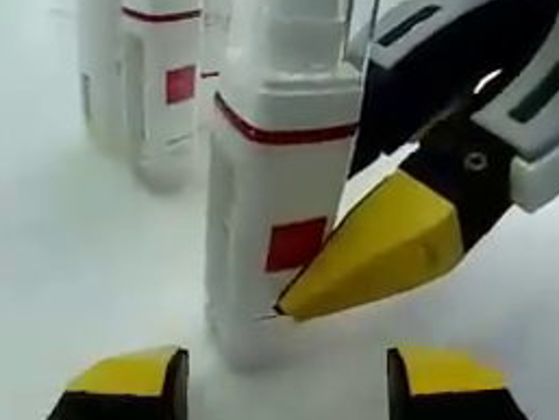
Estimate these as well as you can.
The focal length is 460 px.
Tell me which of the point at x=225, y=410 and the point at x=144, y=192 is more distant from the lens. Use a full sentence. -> Of the point at x=225, y=410 and the point at x=144, y=192, the one with the larger depth is the point at x=144, y=192.
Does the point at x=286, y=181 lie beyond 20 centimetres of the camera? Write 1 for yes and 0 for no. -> 0
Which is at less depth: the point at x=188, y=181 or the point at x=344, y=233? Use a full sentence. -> Between the point at x=344, y=233 and the point at x=188, y=181, the nearer to the camera turns out to be the point at x=344, y=233.
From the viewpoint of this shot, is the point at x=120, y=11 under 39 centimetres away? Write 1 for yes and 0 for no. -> 1
